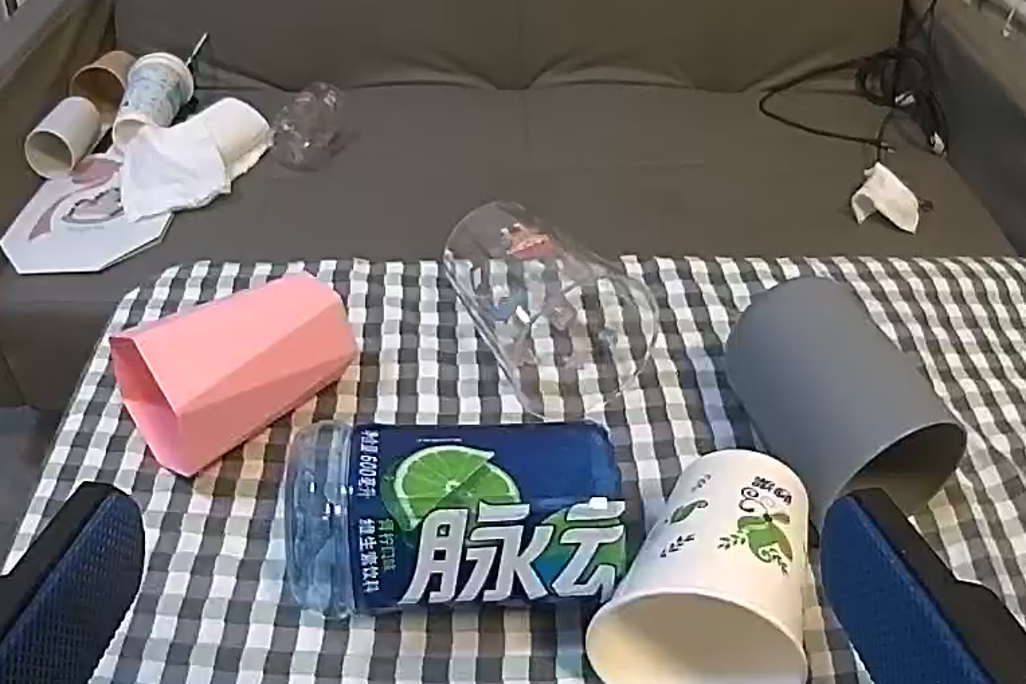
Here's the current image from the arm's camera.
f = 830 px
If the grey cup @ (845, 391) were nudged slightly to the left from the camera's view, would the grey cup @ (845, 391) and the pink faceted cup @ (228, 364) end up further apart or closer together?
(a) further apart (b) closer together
b
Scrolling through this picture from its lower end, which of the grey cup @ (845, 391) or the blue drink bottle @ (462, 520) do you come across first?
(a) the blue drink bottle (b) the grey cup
a
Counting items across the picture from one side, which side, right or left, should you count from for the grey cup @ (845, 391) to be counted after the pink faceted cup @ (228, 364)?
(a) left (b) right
a
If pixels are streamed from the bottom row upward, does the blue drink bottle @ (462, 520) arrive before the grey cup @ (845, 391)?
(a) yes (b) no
a
